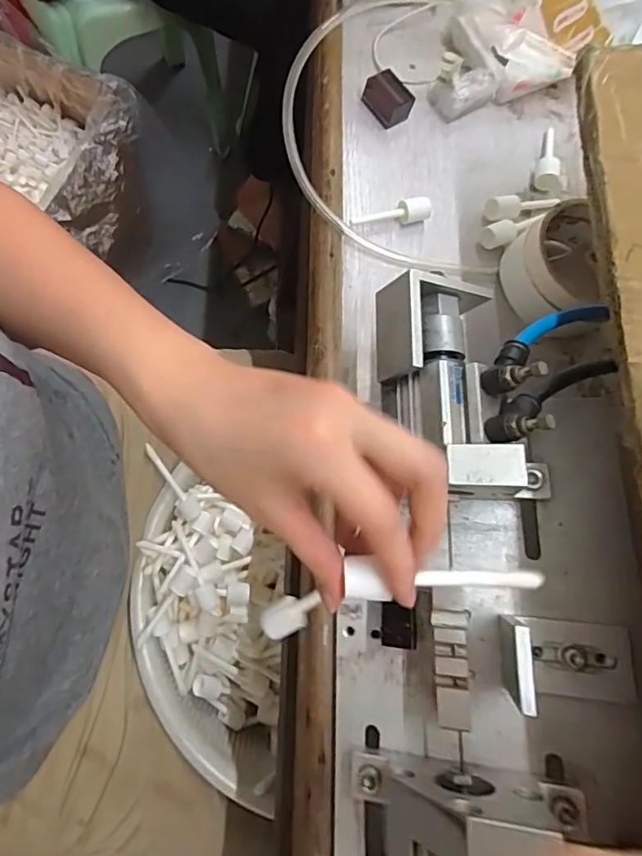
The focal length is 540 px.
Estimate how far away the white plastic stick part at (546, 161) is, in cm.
44.2
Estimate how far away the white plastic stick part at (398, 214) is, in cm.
42.3
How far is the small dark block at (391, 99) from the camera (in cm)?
45.7
